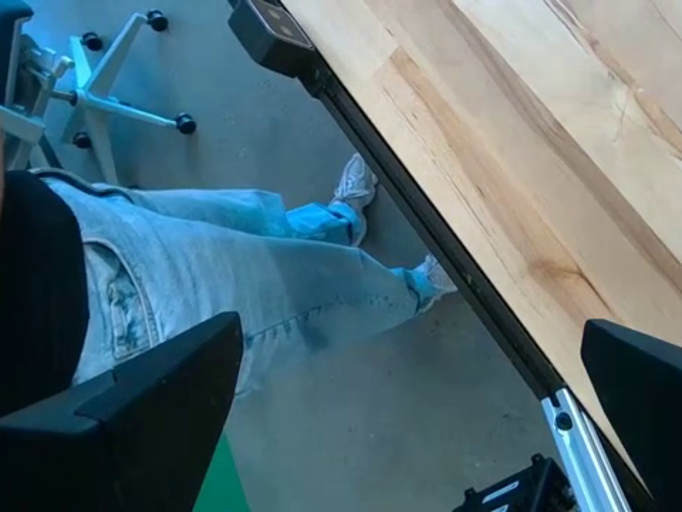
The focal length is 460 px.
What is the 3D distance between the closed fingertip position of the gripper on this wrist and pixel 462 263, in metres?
0.219

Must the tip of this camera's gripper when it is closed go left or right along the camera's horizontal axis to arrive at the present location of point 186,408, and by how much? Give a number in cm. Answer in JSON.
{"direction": "left", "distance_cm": 4.7}

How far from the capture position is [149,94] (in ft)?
5.904

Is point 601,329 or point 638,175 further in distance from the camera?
point 638,175

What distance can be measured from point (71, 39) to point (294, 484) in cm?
194.7

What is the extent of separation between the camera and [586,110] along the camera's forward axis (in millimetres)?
265

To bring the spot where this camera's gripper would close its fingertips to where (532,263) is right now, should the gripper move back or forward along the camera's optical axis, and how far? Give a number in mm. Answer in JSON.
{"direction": "forward", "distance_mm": 183}

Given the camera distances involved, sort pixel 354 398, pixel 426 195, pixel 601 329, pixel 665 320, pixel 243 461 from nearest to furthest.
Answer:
1. pixel 601 329
2. pixel 665 320
3. pixel 426 195
4. pixel 354 398
5. pixel 243 461

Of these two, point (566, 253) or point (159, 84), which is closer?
point (566, 253)

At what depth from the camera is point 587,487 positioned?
260 mm

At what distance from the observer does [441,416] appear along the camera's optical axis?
121.5 cm

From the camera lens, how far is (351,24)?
348 millimetres

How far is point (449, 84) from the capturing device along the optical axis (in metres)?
0.310

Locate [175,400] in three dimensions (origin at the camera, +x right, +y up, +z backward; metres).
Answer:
(-0.028, -0.024, -0.080)

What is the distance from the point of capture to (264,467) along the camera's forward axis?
1599 millimetres

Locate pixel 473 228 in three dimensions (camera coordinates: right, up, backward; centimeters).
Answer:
(9.1, 1.9, -31.0)

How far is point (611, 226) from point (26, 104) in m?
1.731

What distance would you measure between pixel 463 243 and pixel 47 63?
1.549m

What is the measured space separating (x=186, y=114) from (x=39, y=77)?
1.417 feet

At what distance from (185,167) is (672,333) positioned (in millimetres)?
1696

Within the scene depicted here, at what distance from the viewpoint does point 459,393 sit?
118.2 centimetres

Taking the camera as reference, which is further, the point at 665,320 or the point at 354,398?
the point at 354,398

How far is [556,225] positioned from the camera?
28.0 cm

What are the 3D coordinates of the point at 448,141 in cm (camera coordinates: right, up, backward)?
(7.5, 7.9, -31.5)

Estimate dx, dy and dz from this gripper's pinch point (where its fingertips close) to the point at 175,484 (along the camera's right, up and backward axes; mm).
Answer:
(-48, -20, 27)

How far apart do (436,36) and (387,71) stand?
0.043 m

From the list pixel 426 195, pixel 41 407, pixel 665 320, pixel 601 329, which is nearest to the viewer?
pixel 41 407
